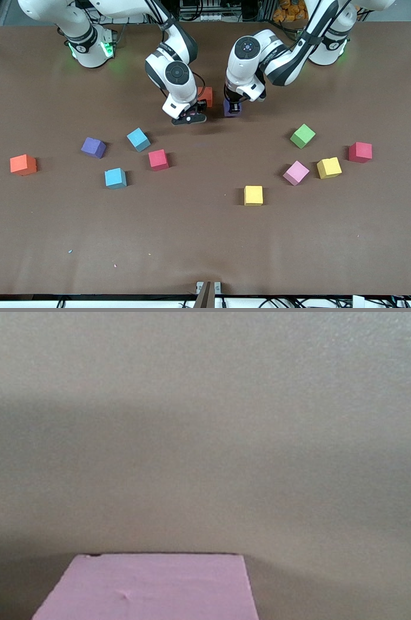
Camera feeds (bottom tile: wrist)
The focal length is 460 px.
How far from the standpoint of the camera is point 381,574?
0.176 m

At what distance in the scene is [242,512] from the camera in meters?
0.171

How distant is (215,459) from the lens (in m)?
0.166

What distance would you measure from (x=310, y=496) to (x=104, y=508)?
7.7 cm

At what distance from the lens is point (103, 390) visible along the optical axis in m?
0.162

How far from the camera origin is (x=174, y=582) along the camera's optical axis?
138 millimetres

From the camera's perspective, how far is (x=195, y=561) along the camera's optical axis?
0.159 meters

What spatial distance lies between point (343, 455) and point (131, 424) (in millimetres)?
77

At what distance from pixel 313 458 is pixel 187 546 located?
57 mm

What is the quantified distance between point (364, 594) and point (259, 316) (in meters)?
0.112

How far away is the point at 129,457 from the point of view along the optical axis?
0.167 metres

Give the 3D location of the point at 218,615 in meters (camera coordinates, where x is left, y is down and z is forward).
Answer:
(-0.003, 0.039, 0.118)

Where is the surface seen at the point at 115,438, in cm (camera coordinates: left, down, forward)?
(3.3, -1.0, 16.5)

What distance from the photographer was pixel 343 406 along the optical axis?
0.163 meters

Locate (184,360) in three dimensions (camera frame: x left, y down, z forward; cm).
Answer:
(0.7, -3.6, 15.9)

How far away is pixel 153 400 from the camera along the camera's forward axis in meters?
0.162

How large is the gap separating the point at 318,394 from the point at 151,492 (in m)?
0.069
